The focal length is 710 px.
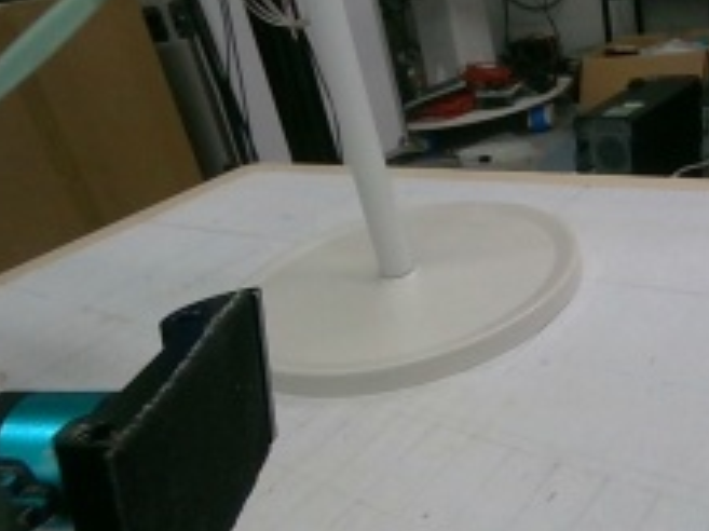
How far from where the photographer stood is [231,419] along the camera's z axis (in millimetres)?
90

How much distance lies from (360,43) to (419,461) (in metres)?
2.682

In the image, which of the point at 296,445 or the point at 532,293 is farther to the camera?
the point at 532,293

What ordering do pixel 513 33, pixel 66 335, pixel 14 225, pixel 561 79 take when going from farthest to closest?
pixel 513 33, pixel 561 79, pixel 14 225, pixel 66 335

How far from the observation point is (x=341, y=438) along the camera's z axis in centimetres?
29.8

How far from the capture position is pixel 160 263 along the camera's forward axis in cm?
57.2

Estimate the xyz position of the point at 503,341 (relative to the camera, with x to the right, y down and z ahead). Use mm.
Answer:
(70, 36, 322)

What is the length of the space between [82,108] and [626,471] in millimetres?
2136

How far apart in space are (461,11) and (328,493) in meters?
3.255

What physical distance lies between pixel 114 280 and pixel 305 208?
0.157 metres

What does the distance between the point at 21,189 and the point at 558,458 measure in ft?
6.747

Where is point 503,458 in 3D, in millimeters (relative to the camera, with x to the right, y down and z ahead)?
(56, 73, 257)

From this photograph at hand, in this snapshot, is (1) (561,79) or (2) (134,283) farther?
(1) (561,79)

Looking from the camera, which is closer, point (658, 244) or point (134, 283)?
point (658, 244)

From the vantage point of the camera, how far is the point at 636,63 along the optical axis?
255.1 centimetres

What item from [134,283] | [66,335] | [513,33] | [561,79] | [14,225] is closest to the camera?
[66,335]

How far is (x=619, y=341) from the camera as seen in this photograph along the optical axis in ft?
0.995

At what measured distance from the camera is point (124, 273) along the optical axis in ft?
1.879

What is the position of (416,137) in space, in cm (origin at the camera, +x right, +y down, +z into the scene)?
(28.5, -56.6, 314.7)

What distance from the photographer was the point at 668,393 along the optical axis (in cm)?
26.2

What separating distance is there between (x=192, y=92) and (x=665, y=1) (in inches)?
87.71

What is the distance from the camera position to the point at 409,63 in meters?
3.440

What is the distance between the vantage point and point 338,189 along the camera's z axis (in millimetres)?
633
